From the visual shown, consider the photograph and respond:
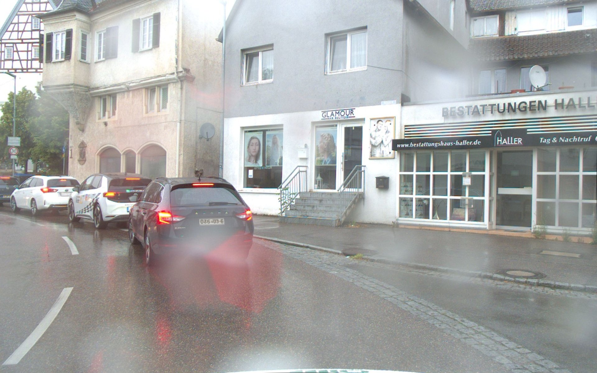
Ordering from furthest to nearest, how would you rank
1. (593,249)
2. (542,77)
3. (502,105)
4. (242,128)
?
1. (542,77)
2. (242,128)
3. (502,105)
4. (593,249)

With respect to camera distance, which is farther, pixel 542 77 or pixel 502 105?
pixel 542 77

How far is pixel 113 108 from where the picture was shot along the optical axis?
2554 centimetres

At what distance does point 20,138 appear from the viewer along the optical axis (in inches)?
1483

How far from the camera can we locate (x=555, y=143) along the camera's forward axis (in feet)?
41.9

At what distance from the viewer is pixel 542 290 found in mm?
7316

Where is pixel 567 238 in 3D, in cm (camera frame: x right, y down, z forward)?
(668, 133, 1269)

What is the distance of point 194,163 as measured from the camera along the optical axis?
22.2 meters

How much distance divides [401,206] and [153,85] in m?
13.4

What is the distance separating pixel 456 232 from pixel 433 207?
8.89ft

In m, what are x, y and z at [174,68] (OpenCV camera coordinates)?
(-5.60, -4.75, 21.80)

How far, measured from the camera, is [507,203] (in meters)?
16.9

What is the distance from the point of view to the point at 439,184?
608 inches

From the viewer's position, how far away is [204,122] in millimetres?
22782

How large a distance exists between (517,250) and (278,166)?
9713 millimetres

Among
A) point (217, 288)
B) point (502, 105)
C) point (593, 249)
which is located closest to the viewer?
point (217, 288)

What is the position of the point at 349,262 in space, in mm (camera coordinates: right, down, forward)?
(859, 1407, 9345)

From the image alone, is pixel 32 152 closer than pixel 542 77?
No

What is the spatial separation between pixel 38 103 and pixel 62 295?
1656 inches

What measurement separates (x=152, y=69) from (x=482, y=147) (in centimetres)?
1518

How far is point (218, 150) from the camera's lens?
23693 millimetres

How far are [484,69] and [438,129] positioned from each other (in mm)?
10264

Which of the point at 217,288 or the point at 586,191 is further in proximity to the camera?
the point at 586,191
